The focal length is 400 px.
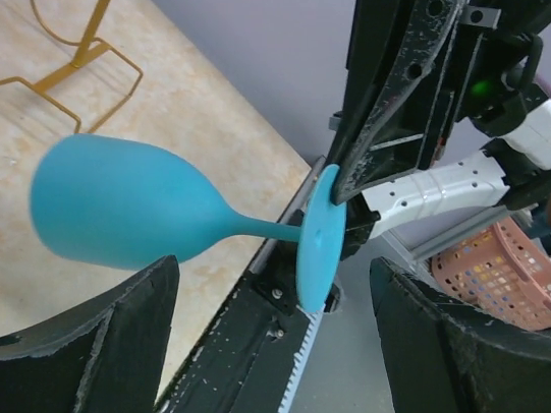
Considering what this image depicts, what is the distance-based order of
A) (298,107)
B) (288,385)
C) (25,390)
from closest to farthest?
(25,390)
(288,385)
(298,107)

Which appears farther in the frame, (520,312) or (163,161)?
(520,312)

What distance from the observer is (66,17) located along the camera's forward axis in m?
0.561

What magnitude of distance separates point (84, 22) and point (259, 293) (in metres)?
0.464

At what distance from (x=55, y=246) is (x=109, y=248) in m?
0.040

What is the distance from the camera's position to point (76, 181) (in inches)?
8.56

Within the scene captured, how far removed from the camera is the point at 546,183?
0.494 metres

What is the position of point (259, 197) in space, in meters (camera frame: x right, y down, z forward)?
(-0.026, -0.013, 0.630)

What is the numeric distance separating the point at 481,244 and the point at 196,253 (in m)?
0.748

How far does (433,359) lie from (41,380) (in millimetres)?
78

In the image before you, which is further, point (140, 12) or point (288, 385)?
point (140, 12)

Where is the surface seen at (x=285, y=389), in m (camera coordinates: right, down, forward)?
(0.012, 0.213, 0.458)

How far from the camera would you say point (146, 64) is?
0.622 metres

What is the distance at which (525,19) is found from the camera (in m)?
0.261

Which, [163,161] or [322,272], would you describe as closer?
[322,272]

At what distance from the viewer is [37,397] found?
0.200ft

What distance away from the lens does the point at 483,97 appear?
1.047 ft

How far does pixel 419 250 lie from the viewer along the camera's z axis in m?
0.862

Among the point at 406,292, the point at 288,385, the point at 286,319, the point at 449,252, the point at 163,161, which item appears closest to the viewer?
the point at 406,292

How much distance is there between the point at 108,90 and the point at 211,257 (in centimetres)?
26.9

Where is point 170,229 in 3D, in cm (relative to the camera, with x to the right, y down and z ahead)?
(-5.5, 1.2, 20.9)

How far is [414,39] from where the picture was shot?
0.209 m

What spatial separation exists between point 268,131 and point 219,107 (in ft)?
0.360
